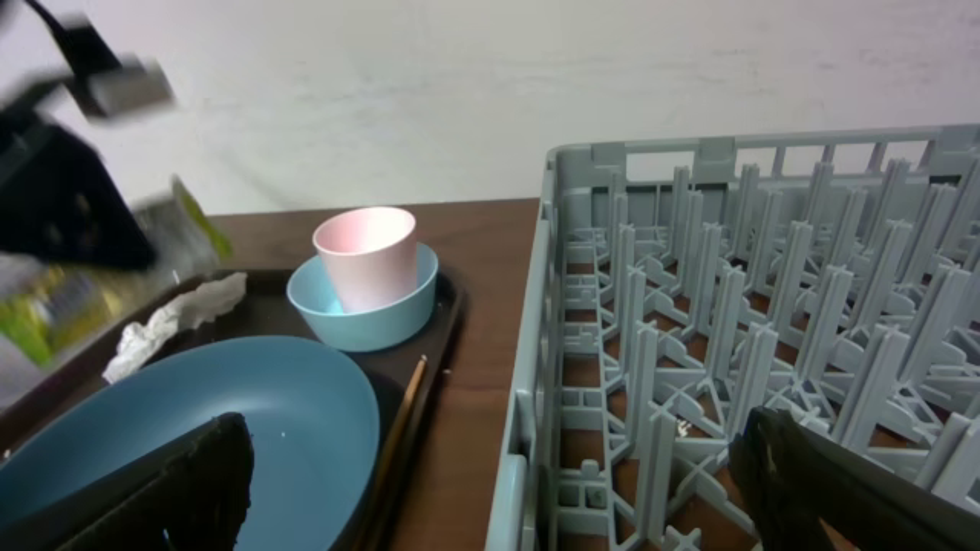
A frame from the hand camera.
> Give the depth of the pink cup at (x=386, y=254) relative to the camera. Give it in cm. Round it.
Approximately 35 centimetres.
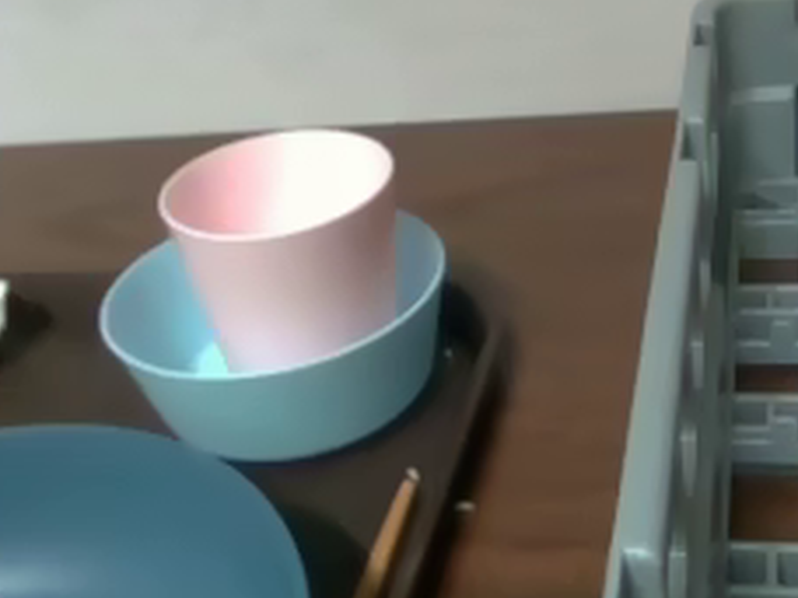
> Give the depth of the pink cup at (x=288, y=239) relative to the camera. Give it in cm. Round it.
Approximately 34 centimetres.
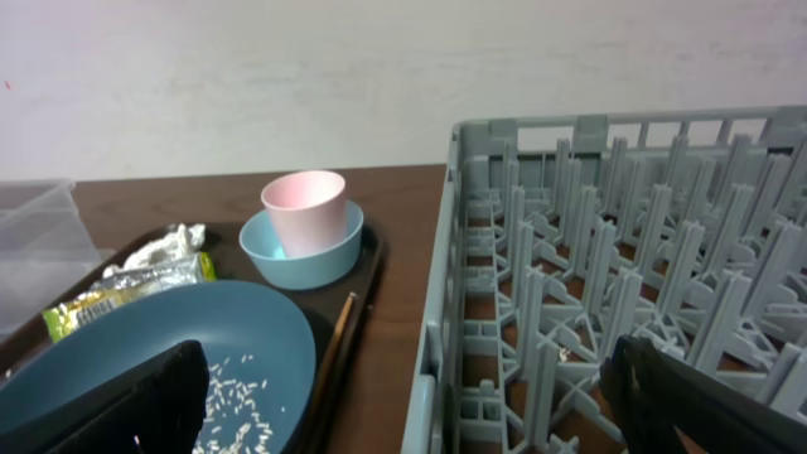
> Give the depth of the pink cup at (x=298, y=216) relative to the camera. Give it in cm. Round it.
Approximately 34 centimetres.
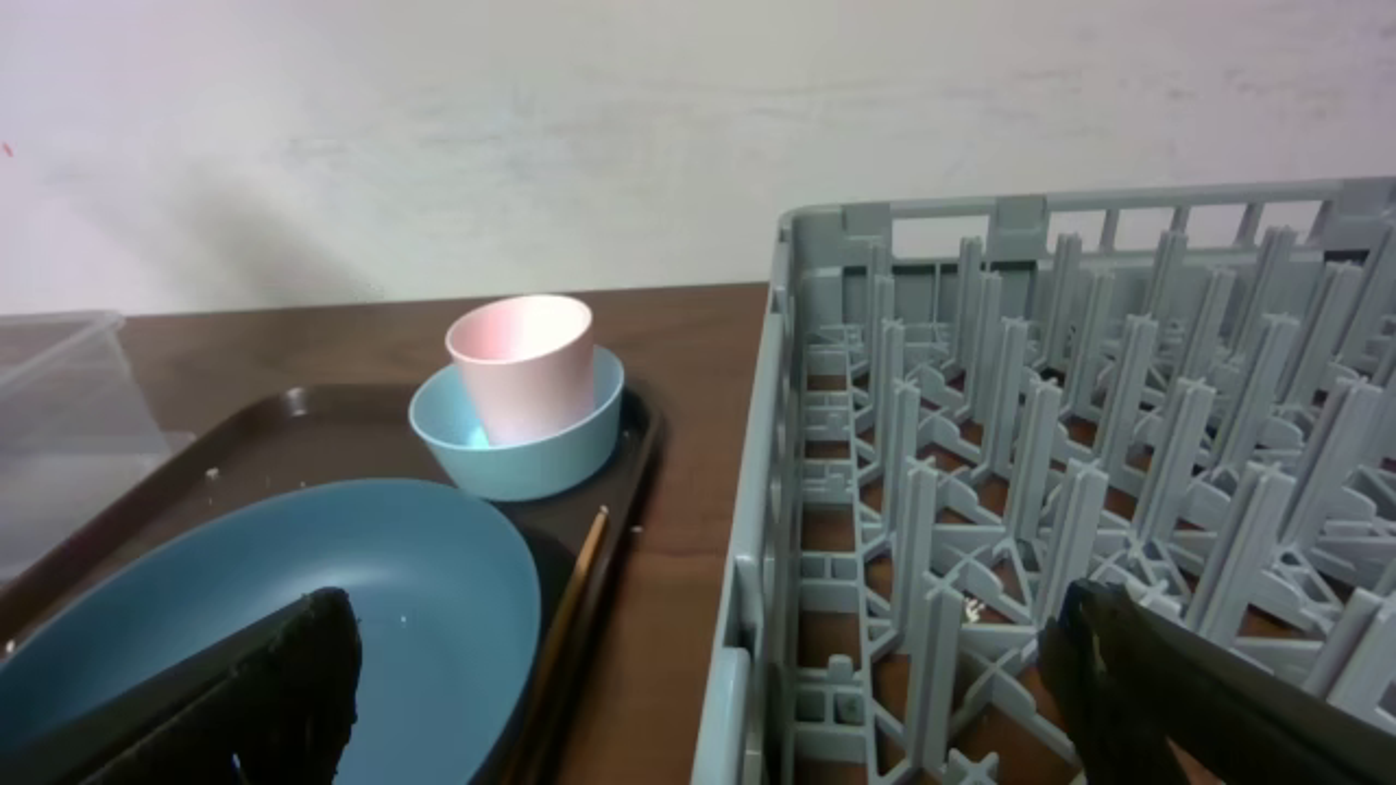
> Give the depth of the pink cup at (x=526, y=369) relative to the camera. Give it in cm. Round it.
Approximately 34 centimetres.
